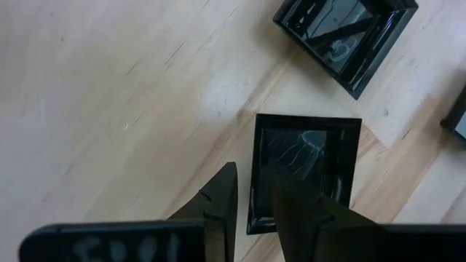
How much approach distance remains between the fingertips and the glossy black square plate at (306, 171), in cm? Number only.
2.2
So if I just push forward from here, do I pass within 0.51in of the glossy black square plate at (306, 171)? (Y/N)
N
